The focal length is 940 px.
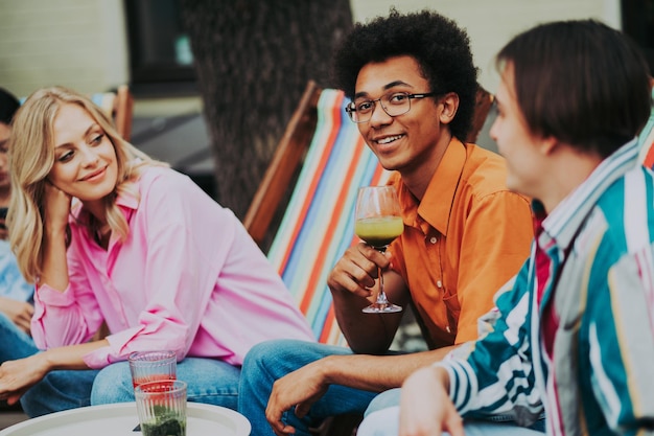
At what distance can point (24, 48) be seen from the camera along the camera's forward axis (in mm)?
9695

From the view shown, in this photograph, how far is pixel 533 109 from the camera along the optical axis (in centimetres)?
181

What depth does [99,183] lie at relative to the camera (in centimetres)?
328

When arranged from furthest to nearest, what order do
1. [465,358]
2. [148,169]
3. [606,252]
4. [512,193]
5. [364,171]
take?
[364,171], [148,169], [512,193], [465,358], [606,252]

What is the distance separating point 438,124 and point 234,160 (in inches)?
113

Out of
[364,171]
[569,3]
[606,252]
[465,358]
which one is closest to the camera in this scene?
[606,252]

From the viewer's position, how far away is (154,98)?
972cm

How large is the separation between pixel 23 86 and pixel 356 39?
24.8 feet

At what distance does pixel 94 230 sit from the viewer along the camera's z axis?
138 inches

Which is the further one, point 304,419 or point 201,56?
point 201,56

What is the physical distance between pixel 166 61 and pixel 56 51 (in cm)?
112

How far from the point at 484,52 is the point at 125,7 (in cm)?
378

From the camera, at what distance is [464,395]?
6.70 ft

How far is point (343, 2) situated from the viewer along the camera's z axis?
214 inches

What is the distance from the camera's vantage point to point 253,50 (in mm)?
5449

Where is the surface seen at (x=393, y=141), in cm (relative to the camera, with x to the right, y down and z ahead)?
(20, -23, 283)

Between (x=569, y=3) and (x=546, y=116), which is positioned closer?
(x=546, y=116)

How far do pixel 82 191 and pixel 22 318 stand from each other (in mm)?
843

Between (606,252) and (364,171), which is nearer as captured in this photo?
(606,252)

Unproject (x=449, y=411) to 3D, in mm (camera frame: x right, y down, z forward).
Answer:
(241, 380, 1841)

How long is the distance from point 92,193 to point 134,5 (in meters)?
6.88

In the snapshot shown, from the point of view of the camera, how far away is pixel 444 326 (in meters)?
2.85

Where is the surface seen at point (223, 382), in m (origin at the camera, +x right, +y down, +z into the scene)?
(-0.34, 0.54, 3.07)
